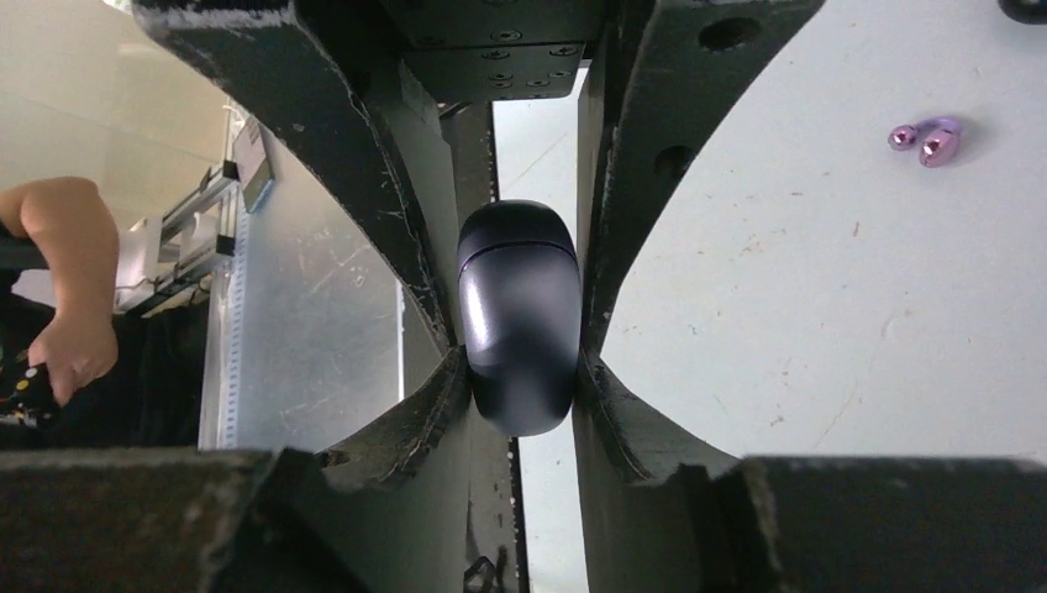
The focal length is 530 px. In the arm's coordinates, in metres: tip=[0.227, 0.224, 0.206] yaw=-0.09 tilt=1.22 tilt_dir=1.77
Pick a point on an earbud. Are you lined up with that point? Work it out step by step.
Earbud: pixel (943, 129)
Going straight down, the gripper lands at: (735, 393)
Gap right in the picture ≈ 0.114 m
Gap up in the picture ≈ 0.122 m
Picture right, in the arm's axes = (cos(yaw), sin(yaw)) = (cos(-0.09), sin(-0.09)) = (0.996, -0.090)
Picture up, in the arm's axes = (-sin(yaw), cos(yaw)) = (0.090, 0.996)
Move = gap right × picture right + gap up × picture up = 0.114 × (0.996, -0.090) + 0.122 × (0.090, 0.996) = (0.125, 0.111) m
Goal = tip + move = (0.227, 0.224) + (0.125, 0.111) = (0.352, 0.335) m
Distance to move = √(0.125² + 0.111²) = 0.167 m
Lined up (within 0.02 m)? 0.167 ≥ 0.02, so no
